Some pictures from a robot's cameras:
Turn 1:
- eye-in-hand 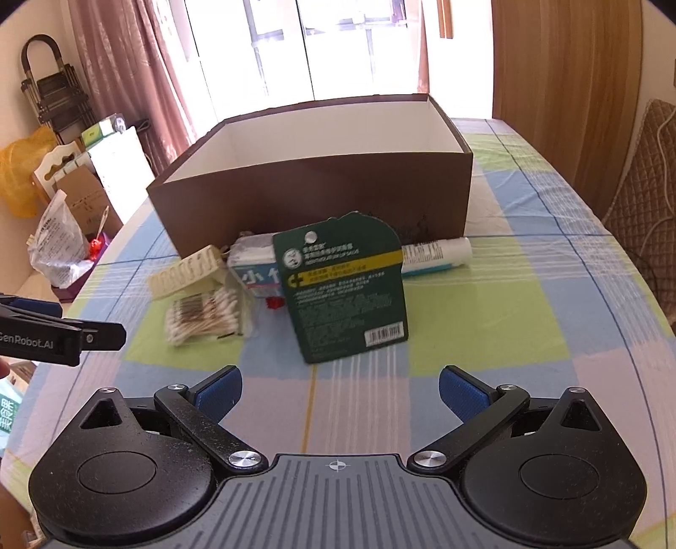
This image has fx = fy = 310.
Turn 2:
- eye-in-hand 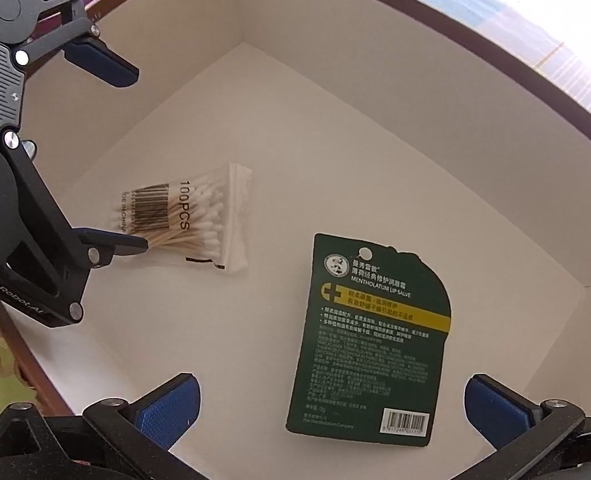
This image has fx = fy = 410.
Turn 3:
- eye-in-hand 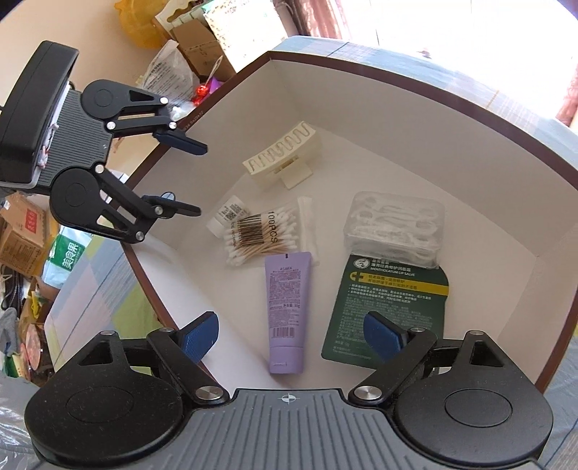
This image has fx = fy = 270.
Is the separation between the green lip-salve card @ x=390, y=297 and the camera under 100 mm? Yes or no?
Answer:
no
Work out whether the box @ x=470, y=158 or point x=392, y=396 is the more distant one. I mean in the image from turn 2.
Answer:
box @ x=470, y=158
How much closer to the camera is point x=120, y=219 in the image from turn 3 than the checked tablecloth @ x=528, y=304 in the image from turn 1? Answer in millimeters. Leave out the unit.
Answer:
86
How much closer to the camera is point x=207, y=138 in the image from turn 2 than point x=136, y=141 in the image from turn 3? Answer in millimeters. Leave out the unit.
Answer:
787
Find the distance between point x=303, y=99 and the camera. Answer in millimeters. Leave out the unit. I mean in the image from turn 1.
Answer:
1512
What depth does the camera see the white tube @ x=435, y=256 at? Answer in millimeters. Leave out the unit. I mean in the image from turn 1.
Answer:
292
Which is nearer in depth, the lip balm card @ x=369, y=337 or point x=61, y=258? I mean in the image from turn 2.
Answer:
point x=61, y=258
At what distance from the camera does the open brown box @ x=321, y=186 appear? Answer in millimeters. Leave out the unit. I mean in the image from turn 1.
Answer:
281
